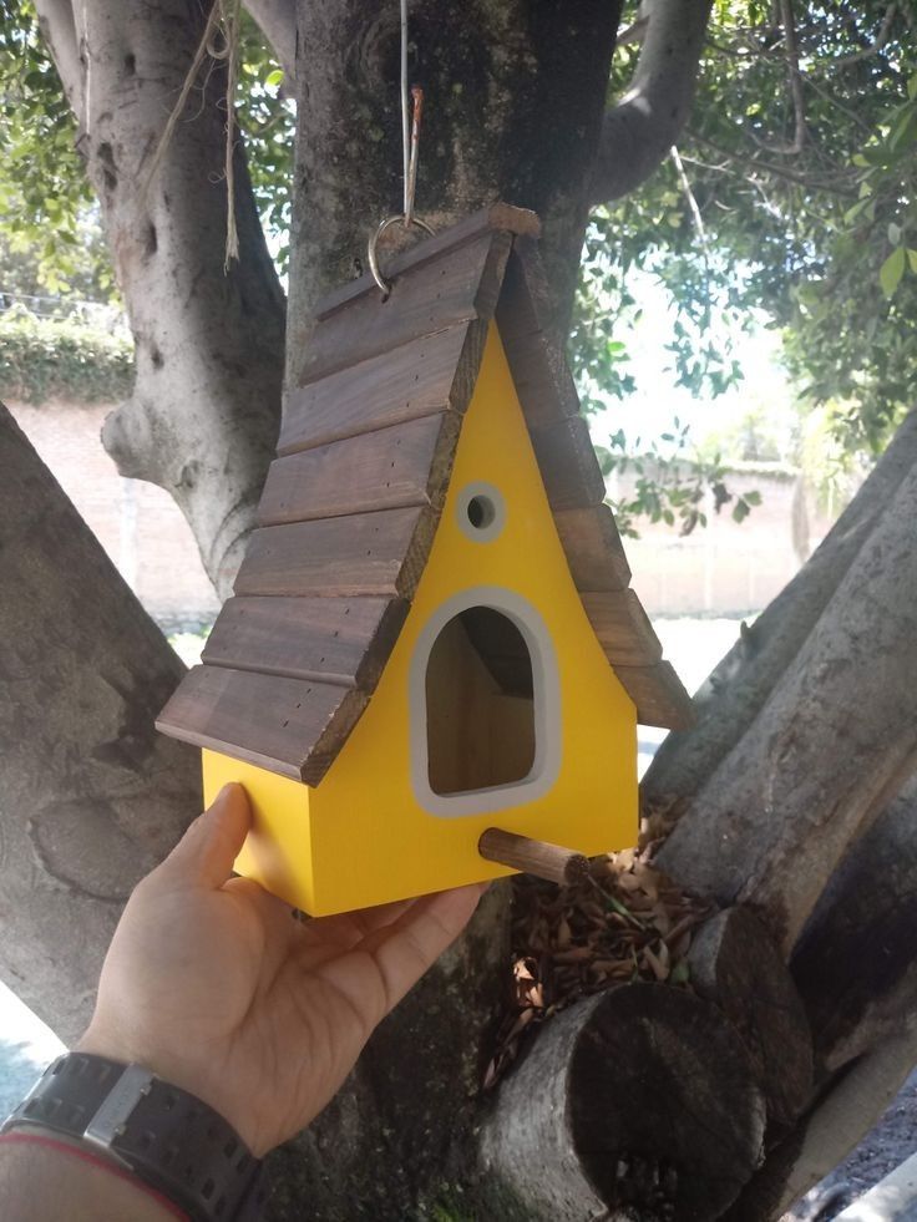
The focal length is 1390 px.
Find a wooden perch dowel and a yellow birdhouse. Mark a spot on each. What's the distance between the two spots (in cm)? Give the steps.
Wooden perch dowel: at (533, 856), depth ≈ 49.6 cm
Yellow birdhouse: at (427, 598), depth ≈ 51.0 cm
Difference in the image plane ≈ 9.9 cm
Depth difference = 51.0 - 49.6 = 1.4 cm
Straight-line distance = √(difference in the image plane² + depth difference²) = √(9.9² + 1.4²) = 10.0 cm
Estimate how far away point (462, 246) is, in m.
0.491
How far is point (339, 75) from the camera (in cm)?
63.9
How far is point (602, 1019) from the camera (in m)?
0.594
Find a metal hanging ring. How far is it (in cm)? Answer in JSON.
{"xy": [378, 237], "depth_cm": 51.2}
